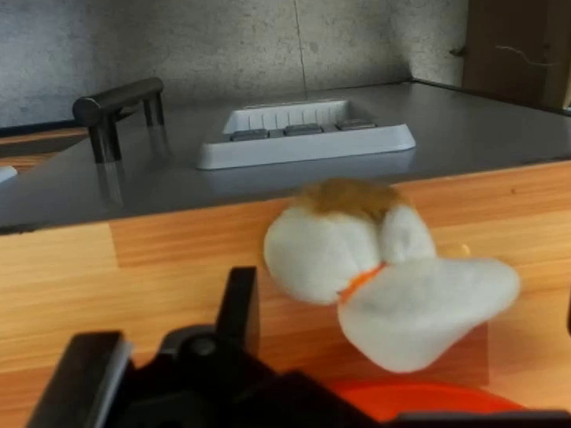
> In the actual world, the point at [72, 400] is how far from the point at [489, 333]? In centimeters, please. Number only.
14.2
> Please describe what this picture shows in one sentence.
A black gripper is positioned near a white and brown plush-like object with an orange band on a wooden surface, with a dark panel bearing a handle and a pale tray-like fixture behind it.
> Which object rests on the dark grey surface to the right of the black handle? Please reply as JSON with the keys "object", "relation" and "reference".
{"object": "pale grey tray-like fixture", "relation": "on", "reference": "dark grey surface"}
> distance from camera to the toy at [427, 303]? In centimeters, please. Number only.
13.7
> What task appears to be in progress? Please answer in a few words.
Possibly picking up a soft toy.
